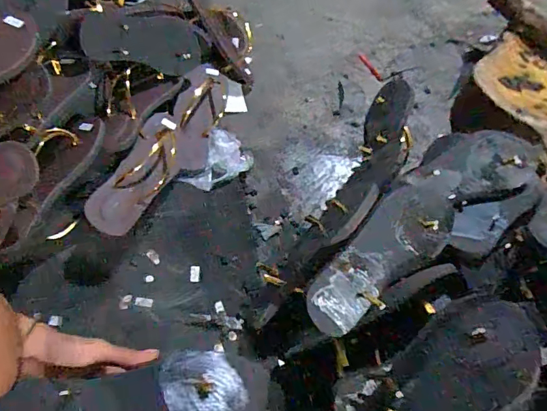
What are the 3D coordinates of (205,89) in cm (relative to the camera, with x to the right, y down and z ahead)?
(-12.7, -21.3, 76.8)

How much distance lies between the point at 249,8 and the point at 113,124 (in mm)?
590

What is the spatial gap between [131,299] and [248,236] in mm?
201

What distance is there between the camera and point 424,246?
1.883 feet

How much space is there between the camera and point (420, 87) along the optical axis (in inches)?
34.92

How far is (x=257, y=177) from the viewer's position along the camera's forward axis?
2.447 ft

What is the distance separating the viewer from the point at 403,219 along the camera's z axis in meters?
0.57

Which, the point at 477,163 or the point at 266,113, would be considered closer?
the point at 477,163

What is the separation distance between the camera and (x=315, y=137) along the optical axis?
806mm

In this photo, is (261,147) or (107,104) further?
(261,147)

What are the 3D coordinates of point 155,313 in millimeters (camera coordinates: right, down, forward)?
(-169, 152, 598)

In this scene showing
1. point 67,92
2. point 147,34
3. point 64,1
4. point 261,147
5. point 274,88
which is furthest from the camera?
point 274,88

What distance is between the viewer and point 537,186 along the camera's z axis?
2.229 feet

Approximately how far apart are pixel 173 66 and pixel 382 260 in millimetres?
467

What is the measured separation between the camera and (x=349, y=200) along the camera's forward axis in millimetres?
736

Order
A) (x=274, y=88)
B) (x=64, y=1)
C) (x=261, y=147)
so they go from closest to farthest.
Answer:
(x=64, y=1), (x=261, y=147), (x=274, y=88)

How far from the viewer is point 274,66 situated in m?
0.89

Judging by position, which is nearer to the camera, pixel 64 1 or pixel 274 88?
pixel 64 1

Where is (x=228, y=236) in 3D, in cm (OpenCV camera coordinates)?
(-7.4, 4.8, 67.8)

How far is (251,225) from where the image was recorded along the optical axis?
69.6 centimetres

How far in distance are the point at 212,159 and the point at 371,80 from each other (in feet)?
1.26

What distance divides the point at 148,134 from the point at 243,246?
23.3 centimetres

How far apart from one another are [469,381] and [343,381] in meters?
0.13
